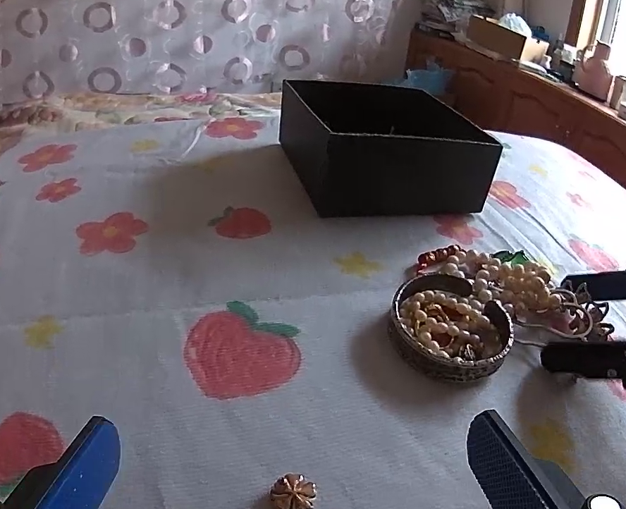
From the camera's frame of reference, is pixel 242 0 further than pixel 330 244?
Yes

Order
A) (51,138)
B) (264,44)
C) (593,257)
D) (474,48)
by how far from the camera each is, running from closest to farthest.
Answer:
(593,257)
(51,138)
(474,48)
(264,44)

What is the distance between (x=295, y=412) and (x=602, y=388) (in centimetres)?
16.0

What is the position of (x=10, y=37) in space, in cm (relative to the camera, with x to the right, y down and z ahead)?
(-134.2, -103.1, 143.4)

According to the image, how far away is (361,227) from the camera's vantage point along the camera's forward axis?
10.53 inches

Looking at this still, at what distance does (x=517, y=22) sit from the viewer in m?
1.561

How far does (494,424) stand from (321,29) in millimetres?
2208

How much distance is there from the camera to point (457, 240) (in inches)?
10.73

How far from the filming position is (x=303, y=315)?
0.199 m

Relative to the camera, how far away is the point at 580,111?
129.7cm

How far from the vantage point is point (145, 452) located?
0.132 meters

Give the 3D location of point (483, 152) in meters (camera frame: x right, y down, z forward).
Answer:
(0.113, -0.069, 0.268)

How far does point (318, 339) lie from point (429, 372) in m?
0.051

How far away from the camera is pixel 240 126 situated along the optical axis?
1.271ft

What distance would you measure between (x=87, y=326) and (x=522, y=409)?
19.9 centimetres

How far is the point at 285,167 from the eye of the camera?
32.5 centimetres

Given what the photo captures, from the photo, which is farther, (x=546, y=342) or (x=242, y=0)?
(x=242, y=0)

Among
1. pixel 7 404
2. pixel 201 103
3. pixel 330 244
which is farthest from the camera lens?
pixel 201 103

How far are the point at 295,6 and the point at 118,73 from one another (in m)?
0.892

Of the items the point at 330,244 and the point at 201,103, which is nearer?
the point at 330,244

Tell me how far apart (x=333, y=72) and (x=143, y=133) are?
6.442 feet

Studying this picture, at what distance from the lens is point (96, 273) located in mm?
205

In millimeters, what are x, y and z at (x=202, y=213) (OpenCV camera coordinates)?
(-67, -25, 260)
